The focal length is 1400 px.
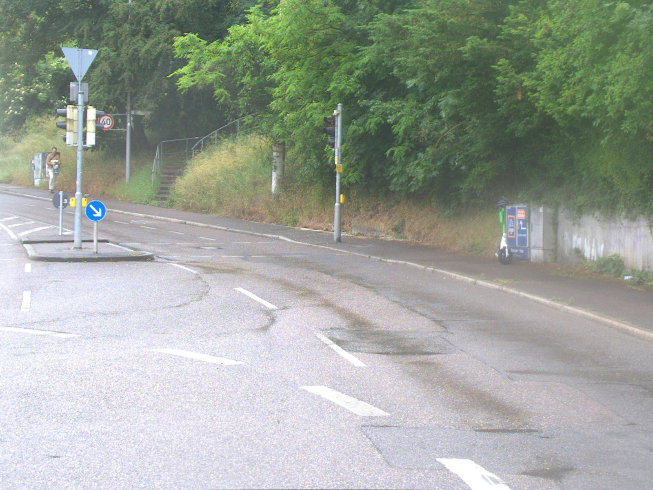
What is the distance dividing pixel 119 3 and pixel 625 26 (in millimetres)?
34824

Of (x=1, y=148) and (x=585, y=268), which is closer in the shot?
(x=585, y=268)

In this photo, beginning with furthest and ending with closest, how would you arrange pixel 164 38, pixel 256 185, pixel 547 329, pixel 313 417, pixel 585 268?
pixel 164 38, pixel 256 185, pixel 585 268, pixel 547 329, pixel 313 417

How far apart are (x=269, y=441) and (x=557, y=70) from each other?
554 inches

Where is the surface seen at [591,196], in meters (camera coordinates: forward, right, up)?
(25.29, 4.78, 0.88)

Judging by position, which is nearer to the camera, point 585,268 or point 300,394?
point 300,394

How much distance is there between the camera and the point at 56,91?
67.7m

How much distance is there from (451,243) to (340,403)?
21.9 m

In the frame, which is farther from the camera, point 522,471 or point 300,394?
point 300,394

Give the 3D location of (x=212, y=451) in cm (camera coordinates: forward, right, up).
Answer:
(872, -71, -128)

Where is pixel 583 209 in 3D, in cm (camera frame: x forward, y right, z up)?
(2552, 468, 64)

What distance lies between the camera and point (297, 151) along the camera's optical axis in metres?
42.1

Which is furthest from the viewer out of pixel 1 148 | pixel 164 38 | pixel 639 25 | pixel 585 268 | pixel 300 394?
pixel 1 148

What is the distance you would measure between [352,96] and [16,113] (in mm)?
37577

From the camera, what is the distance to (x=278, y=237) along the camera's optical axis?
118 ft

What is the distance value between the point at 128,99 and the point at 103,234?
23206 millimetres

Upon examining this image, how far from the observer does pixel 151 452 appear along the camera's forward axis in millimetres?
8849

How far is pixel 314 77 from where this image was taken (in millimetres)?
34617

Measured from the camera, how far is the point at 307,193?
41.4 m

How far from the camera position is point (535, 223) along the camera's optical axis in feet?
90.1

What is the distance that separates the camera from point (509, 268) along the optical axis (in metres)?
25.5

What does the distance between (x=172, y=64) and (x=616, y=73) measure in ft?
107

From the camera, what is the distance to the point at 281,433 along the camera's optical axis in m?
9.43
